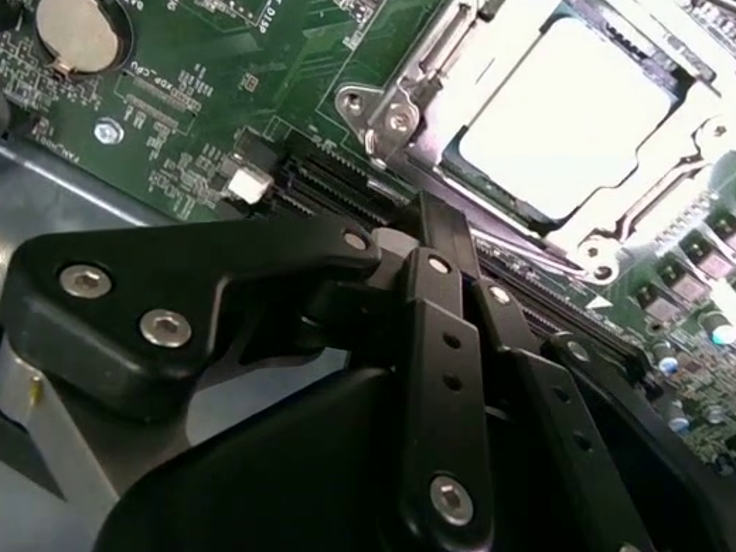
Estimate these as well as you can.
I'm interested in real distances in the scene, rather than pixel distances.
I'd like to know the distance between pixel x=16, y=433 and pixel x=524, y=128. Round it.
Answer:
5 in
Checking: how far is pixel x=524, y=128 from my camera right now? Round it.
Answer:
6 in
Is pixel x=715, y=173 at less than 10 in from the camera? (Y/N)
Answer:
Y
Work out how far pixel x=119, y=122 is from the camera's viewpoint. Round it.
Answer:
6 in
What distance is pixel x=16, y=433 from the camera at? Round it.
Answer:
3 in
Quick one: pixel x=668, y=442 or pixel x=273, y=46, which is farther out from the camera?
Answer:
pixel x=273, y=46
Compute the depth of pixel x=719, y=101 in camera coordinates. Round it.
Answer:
5 in
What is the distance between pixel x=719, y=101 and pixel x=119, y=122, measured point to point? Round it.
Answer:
6 in
